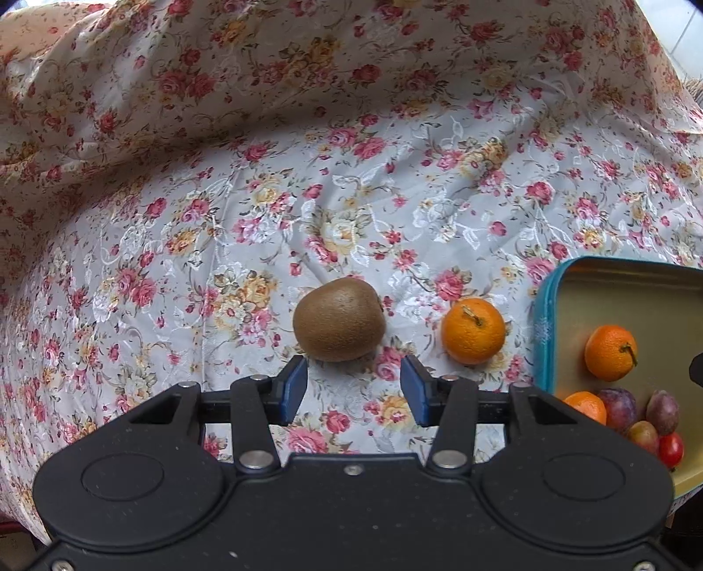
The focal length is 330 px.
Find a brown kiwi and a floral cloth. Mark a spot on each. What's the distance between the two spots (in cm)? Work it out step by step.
Brown kiwi: pixel (338, 319), depth: about 18.9 cm
Floral cloth: pixel (352, 154), depth: about 27.1 cm
Difference across the image: about 13.4 cm
Depth difference = 27.1 - 18.9 = 8.2 cm
Distance = sqrt(difference across the image^2 + depth difference^2) = sqrt(13.4^2 + 8.2^2) = 15.7 cm
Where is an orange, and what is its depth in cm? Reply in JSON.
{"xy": [472, 330], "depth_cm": 19.0}
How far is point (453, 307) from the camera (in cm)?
20.7
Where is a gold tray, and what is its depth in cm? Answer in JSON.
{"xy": [624, 290], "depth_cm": 21.3}
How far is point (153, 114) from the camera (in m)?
0.245
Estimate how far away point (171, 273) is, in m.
0.254
